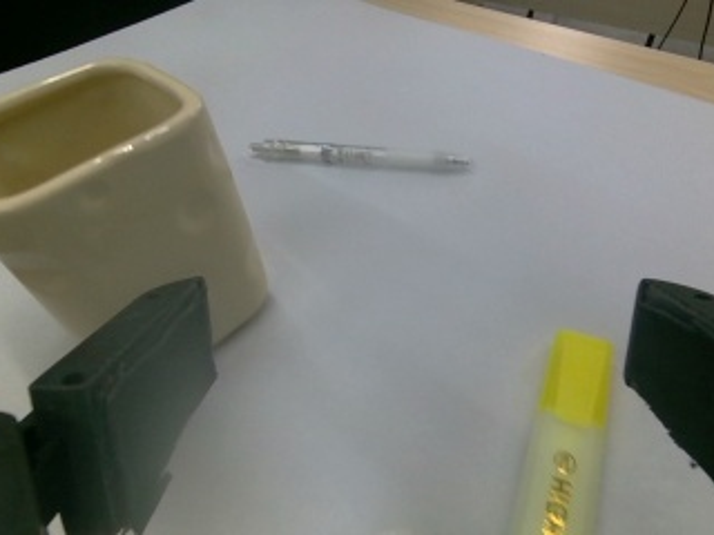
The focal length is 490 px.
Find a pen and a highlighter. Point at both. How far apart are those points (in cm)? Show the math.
Pen: at (360, 154), depth ≈ 30.5 cm
Highlighter: at (567, 444), depth ≈ 16.9 cm
Gap across the image ≈ 15.4 cm
Depth gap = 30.5 − 16.9 = 13.6 cm
Distance = √(gap across the image² + depth gap²) = √(15.4² + 13.6²) = 20.5 cm
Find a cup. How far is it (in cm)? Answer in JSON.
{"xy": [92, 190], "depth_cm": 14.6}
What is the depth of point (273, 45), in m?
0.448
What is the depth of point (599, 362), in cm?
18.9
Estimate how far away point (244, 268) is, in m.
0.207
